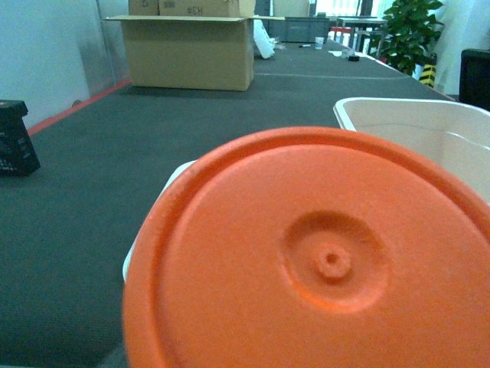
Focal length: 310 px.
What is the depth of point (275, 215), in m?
0.080
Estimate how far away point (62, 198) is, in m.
0.530
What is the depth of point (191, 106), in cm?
99.8
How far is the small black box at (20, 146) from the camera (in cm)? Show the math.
Actual size ≈ 14.2 cm
Opposite edges: (20, 100), (20, 176)
Size in the image = 176 - 100 = 76 px
Depth = focal length × actual size / size in the image = 310 × 14.2 / 76 = 57.9 cm
